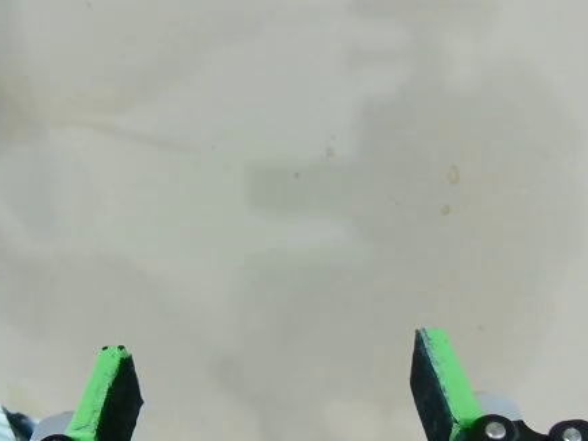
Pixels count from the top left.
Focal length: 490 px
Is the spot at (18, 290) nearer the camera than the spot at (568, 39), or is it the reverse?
The spot at (568, 39).
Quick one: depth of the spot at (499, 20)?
25.9 centimeters.
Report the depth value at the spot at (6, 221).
35.9 centimeters.
